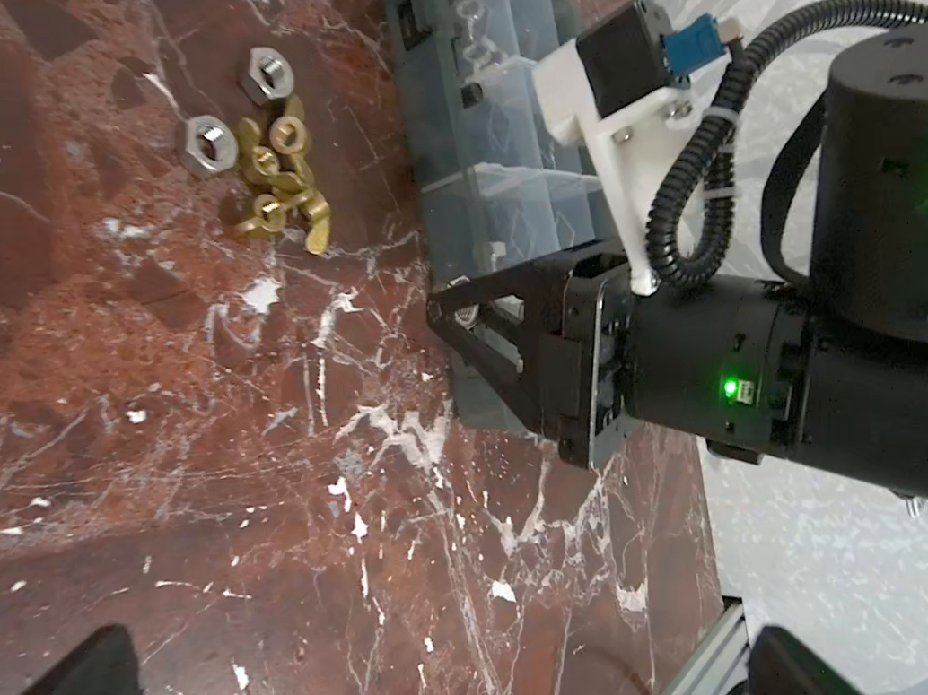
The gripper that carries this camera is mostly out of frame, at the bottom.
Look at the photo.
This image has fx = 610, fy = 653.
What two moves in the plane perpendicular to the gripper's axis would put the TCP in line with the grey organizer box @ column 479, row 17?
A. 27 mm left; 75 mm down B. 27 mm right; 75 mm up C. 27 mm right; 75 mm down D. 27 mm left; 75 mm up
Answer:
B
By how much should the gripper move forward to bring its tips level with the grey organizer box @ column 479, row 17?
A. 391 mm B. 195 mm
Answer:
A
